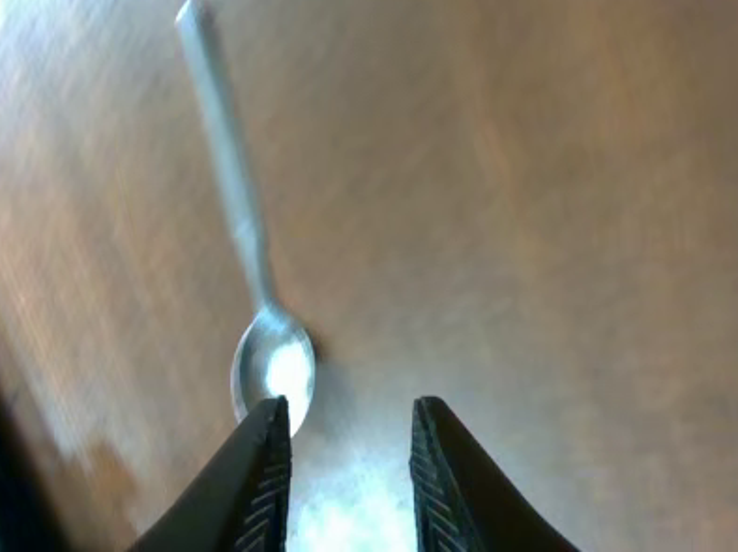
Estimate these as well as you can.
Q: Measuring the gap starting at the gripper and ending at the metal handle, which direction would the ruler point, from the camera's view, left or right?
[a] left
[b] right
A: a
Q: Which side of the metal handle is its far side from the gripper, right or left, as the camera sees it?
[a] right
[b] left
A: b
